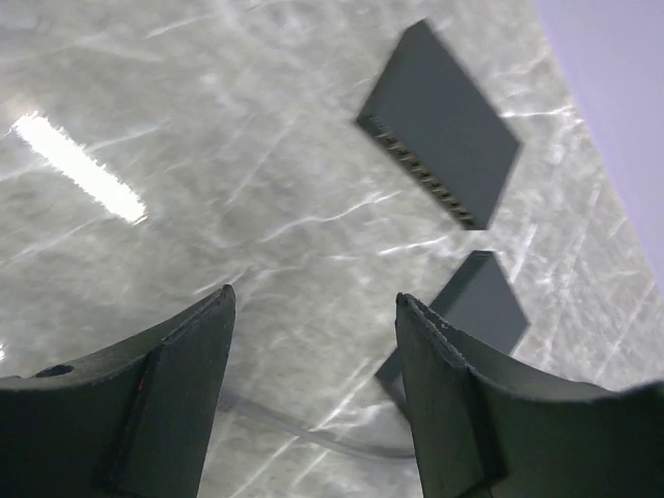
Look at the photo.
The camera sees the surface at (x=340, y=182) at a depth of 31 centimeters.
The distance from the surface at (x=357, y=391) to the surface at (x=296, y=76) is 24 centimeters.
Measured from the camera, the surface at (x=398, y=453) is 35 centimeters away.
